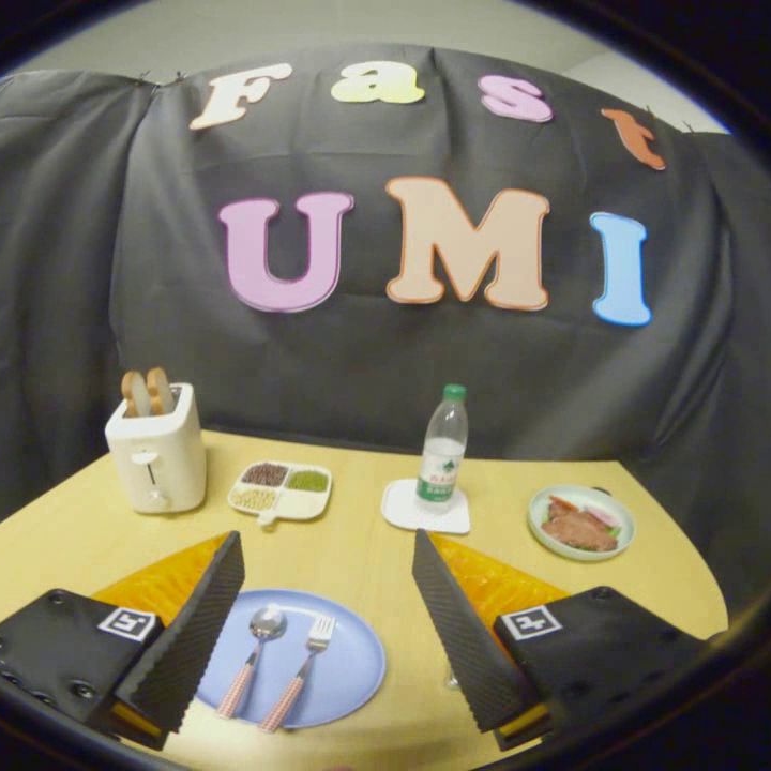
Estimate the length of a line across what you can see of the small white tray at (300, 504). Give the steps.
Real size: about 16.6 cm
Edge pixels: (228, 493), (330, 493)
Size in pixels = 330 - 228 = 102 px
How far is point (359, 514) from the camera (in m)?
0.52
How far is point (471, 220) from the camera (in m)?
0.59
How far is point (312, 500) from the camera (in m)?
0.53
